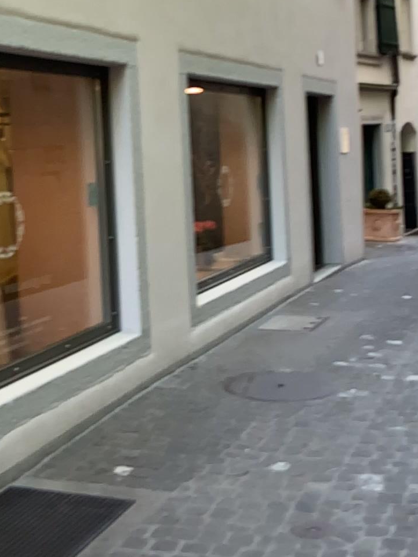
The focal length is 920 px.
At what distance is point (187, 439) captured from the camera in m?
4.81

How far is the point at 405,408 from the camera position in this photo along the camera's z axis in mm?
5118

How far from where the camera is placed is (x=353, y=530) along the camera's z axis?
367cm

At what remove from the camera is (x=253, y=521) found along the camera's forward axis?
382 centimetres

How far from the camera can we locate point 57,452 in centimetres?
467

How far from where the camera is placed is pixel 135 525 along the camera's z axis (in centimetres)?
384
